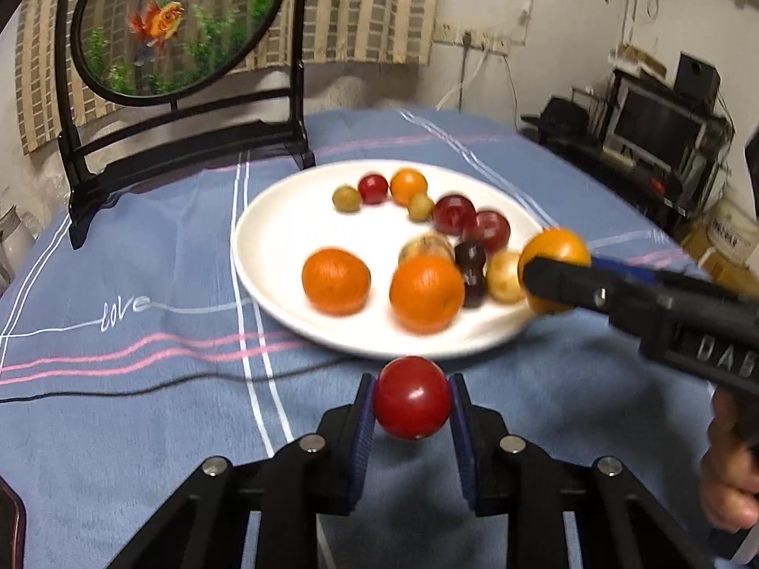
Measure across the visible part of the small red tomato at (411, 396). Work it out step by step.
Actual size ≈ 3.0 cm
Opposite edges: (404, 357), (420, 439)
Apparent size = √((420 − 404)² + (439 − 357)²) = 84 px
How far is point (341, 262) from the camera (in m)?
0.19
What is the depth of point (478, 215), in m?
0.25
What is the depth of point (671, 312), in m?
0.07
